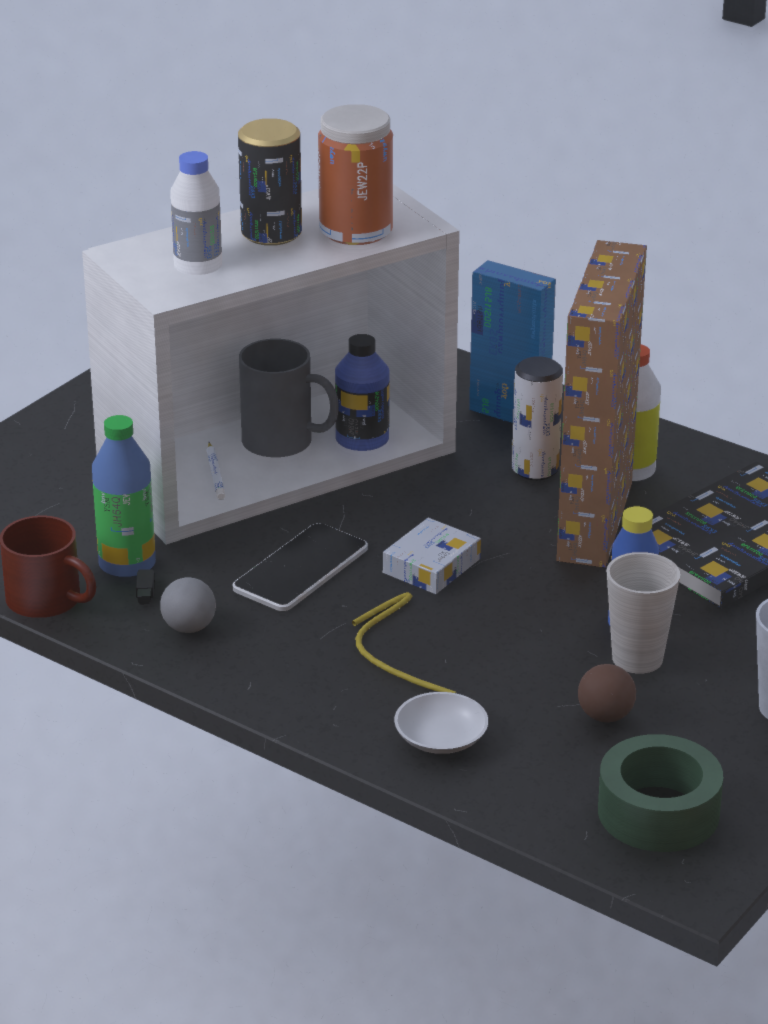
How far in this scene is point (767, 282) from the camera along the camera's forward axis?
188.72 inches

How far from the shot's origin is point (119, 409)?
275.2 cm

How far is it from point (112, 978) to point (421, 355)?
0.915 metres

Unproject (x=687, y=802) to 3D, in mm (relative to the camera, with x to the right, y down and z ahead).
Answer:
(275, 263, 2303)

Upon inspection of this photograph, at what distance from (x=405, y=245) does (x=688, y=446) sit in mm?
433

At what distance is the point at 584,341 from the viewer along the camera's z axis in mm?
2570

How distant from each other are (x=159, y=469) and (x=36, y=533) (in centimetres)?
14.8

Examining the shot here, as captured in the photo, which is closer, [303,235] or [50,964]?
[303,235]

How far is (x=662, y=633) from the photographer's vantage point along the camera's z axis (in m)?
2.527

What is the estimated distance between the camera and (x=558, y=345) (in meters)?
4.586

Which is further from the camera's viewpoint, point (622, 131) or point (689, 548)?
point (622, 131)

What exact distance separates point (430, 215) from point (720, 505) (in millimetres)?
449

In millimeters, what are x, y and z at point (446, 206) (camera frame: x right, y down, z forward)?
(125, -609, 5067)

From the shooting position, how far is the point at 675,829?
2.306 meters

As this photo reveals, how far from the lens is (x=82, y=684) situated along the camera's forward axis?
3.723 metres

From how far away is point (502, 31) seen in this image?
5.838m
